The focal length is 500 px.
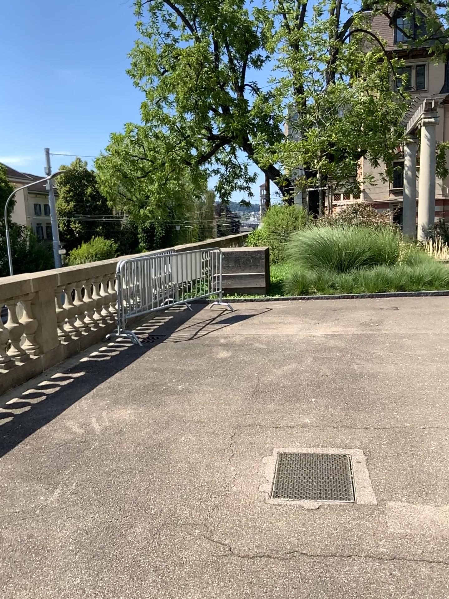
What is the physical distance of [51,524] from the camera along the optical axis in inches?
103

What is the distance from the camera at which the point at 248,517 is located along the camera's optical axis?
255 centimetres

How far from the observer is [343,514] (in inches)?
98.8

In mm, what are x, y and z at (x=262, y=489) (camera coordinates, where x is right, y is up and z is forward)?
(216, -1103, 2801)

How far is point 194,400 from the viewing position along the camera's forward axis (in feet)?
14.3

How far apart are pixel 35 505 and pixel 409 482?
210 cm

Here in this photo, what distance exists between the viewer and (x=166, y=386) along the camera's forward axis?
4.83 metres

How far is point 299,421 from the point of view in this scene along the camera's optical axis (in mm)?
3705

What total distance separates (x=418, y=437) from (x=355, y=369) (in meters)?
1.60

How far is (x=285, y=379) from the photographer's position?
477 centimetres

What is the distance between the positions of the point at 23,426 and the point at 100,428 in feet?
2.16

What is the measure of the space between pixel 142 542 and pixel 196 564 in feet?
1.08

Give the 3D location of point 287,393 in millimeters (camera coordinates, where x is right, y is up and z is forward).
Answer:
(561, -876, 4355)

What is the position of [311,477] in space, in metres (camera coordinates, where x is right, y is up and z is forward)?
(0.51, -1.07, 2.88)

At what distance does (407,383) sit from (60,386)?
328 centimetres

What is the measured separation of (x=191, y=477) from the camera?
3.00 meters

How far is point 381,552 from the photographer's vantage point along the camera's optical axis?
2.21 meters
